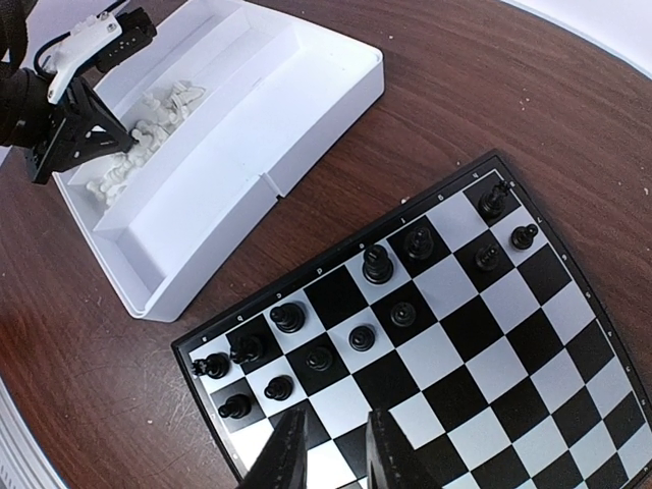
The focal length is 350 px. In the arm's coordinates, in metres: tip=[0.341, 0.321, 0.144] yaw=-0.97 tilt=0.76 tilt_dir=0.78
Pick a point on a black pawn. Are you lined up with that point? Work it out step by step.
Black pawn: at (524, 234)
Spot straight below the gripper: (369, 390)
Gap right in the image ≈ 0.105 m
Gap up in the image ≈ 0.087 m
Image right, in the arm's axes = (cos(yaw), sin(yaw)) = (cos(-0.97), sin(-0.97)) = (0.565, -0.825)
Image up, in the arm's axes = (-sin(yaw), cos(yaw)) = (0.825, 0.565)
Move = gap right * image right + gap up * image up = 0.105 * (0.565, -0.825) + 0.087 * (0.825, 0.565) = (0.131, -0.037) m
New position = tip + move = (0.341, 0.321) + (0.131, -0.037) = (0.472, 0.284) m
Length of the move = sqrt(0.131^2 + (-0.037)^2) = 0.136 m
Lined up (within 0.02 m)? 0.136 >= 0.02, so no
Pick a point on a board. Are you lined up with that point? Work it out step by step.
Board: at (510, 387)
Spot straight below the gripper: (369, 390)
Gap right in the image ≈ 0.090 m
Gap up in the image ≈ -0.007 m
Image right, in the arm's axes = (cos(yaw), sin(yaw)) = (cos(-0.97), sin(-0.97)) = (0.565, -0.825)
Image up, in the arm's axes = (-sin(yaw), cos(yaw)) = (0.825, 0.565)
Move = gap right * image right + gap up * image up = 0.090 * (0.565, -0.825) + (-0.007) * (0.825, 0.565) = (0.045, -0.078) m
New position = tip + move = (0.341, 0.321) + (0.045, -0.078) = (0.386, 0.243) m
Length of the move = sqrt(0.045^2 + (-0.078)^2) = 0.090 m
Lined up (within 0.02 m)? 0.090 >= 0.02, so no
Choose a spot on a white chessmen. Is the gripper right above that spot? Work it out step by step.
White chessmen: at (170, 111)
Spot straight below the gripper: (369, 390)
Gap right in the image ≈ -0.179 m
Gap up in the image ≈ 0.244 m
Image right, in the arm's axes = (cos(yaw), sin(yaw)) = (cos(-0.97), sin(-0.97)) = (0.565, -0.825)
Image up, in the arm's axes = (-sin(yaw), cos(yaw)) = (0.825, 0.565)
Move = gap right * image right + gap up * image up = -0.179 * (0.565, -0.825) + 0.244 * (0.825, 0.565) = (0.100, 0.286) m
New position = tip + move = (0.341, 0.321) + (0.100, 0.286) = (0.441, 0.607) m
Length of the move = sqrt(0.100^2 + 0.286^2) = 0.303 m
Lined up (within 0.02 m)? 0.303 >= 0.02, so no
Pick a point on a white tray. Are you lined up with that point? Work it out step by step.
White tray: at (288, 84)
Spot straight below the gripper: (369, 390)
Gap right in the image ≈ -0.058 m
Gap up in the image ≈ 0.255 m
Image right, in the arm's axes = (cos(yaw), sin(yaw)) = (cos(-0.97), sin(-0.97)) = (0.565, -0.825)
Image up, in the arm's axes = (-sin(yaw), cos(yaw)) = (0.825, 0.565)
Move = gap right * image right + gap up * image up = -0.058 * (0.565, -0.825) + 0.255 * (0.825, 0.565) = (0.178, 0.192) m
New position = tip + move = (0.341, 0.321) + (0.178, 0.192) = (0.519, 0.513) m
Length of the move = sqrt(0.178^2 + 0.192^2) = 0.262 m
Lined up (within 0.02 m)? 0.262 >= 0.02, so no
